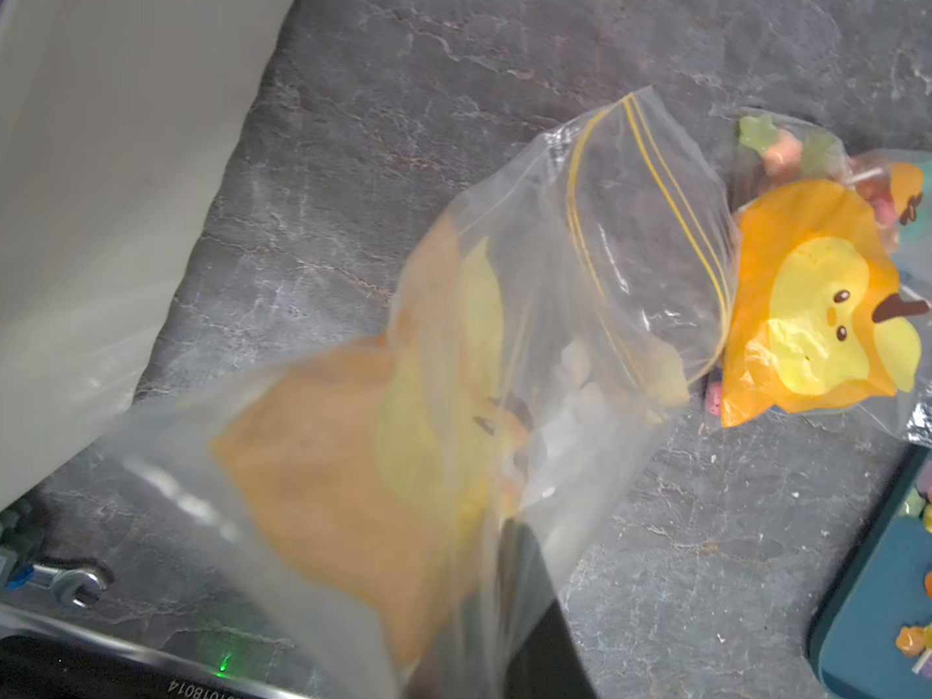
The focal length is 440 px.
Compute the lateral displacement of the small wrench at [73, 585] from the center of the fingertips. 203mm left
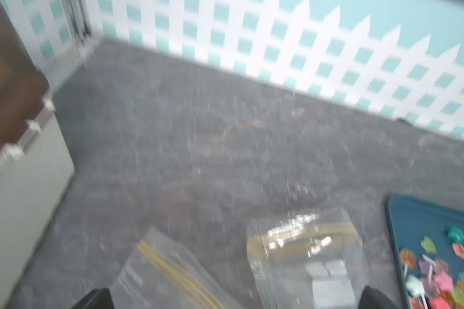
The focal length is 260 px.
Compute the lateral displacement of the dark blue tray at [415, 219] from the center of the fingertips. 298mm right
